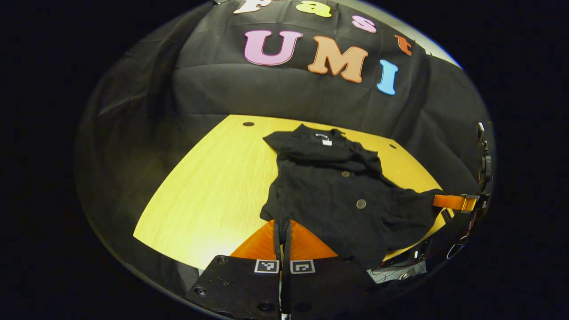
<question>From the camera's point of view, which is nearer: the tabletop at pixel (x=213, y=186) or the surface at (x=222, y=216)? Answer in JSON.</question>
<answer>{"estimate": "surface at (x=222, y=216)"}</answer>
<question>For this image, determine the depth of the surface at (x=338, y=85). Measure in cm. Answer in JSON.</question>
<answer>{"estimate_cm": 62.1}</answer>
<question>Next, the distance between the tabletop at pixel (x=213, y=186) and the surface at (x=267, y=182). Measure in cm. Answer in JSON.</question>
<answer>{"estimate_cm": 12.2}</answer>
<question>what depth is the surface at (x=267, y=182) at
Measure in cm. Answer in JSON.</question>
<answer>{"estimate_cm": 30.9}</answer>
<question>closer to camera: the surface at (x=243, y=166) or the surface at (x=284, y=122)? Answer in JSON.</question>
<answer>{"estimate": "surface at (x=243, y=166)"}</answer>
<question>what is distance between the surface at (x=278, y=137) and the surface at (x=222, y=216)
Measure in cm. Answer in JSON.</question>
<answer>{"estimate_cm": 32.8}</answer>
